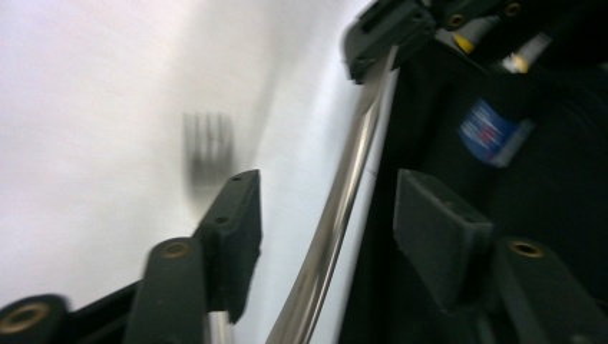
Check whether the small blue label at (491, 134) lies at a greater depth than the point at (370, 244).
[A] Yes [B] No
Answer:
[A] Yes
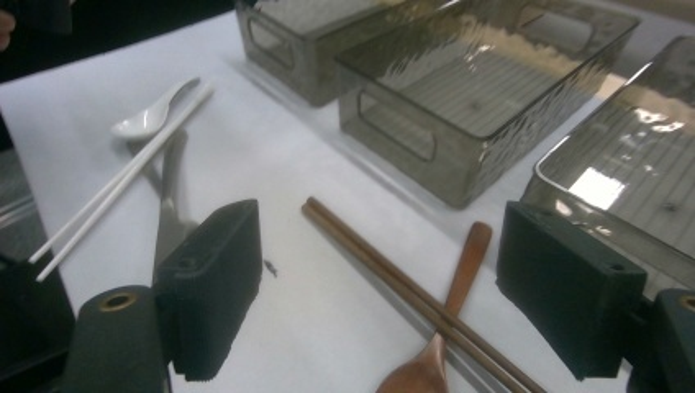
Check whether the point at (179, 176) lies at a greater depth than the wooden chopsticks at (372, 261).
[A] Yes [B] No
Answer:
[A] Yes
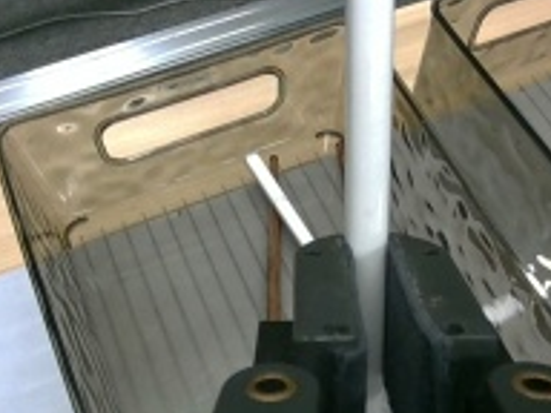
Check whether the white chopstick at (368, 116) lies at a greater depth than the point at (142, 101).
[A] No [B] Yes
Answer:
[A] No
